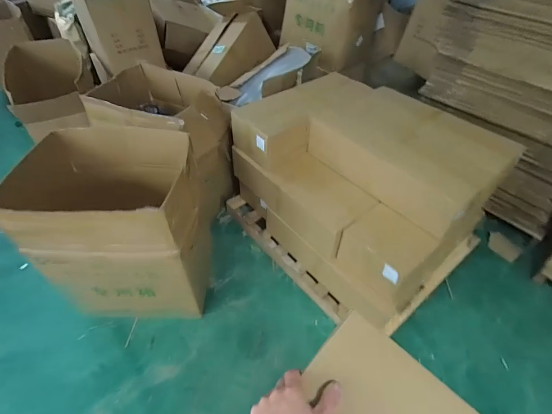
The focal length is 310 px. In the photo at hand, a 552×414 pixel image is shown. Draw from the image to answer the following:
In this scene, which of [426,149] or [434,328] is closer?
[426,149]

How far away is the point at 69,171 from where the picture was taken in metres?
1.31

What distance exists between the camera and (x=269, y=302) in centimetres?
163.3

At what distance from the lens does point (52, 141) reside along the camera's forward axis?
125.7 cm

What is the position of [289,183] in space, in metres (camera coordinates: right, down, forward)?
(0.066, -0.114, 1.502)

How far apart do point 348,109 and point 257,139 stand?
1.882ft

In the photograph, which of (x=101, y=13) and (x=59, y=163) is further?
(x=101, y=13)

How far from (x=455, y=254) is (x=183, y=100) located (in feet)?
5.98

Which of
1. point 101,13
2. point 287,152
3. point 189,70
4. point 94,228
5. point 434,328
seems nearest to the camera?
point 94,228

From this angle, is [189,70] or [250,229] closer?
[250,229]

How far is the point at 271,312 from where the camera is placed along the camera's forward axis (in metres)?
1.60

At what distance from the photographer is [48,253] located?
1225mm

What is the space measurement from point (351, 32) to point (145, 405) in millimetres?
2553

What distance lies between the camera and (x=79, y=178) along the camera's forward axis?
1.35 m

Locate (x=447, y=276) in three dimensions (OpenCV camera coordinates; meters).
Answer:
(0.967, 0.389, 1.748)

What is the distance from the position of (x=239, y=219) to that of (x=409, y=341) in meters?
1.13

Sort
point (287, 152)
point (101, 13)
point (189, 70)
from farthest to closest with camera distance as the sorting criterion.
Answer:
point (189, 70) → point (101, 13) → point (287, 152)

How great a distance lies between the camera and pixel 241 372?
4.555ft

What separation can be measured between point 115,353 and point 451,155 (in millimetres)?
1772

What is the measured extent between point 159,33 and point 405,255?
83.52 inches

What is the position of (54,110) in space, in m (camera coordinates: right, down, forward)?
(-1.153, -0.503, 1.618)

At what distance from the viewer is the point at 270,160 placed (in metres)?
1.53

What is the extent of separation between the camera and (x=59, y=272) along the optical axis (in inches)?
51.98
